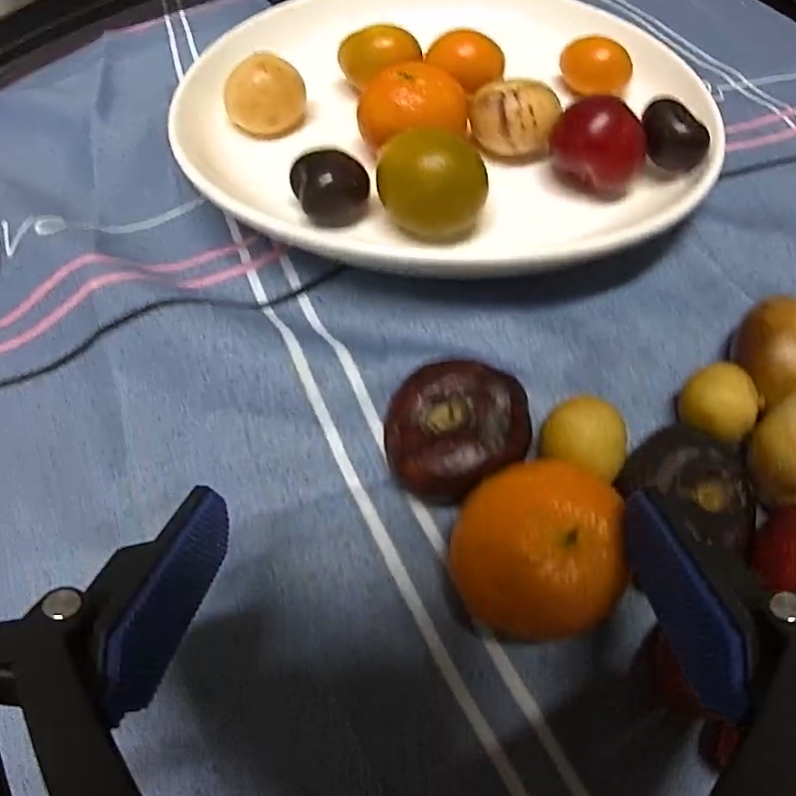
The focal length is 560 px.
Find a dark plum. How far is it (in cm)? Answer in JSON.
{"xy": [330, 183], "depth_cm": 18.6}
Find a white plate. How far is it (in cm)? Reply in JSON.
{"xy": [536, 224], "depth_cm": 20.7}
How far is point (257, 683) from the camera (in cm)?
11.8
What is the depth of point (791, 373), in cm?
14.3
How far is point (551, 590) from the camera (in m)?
0.106
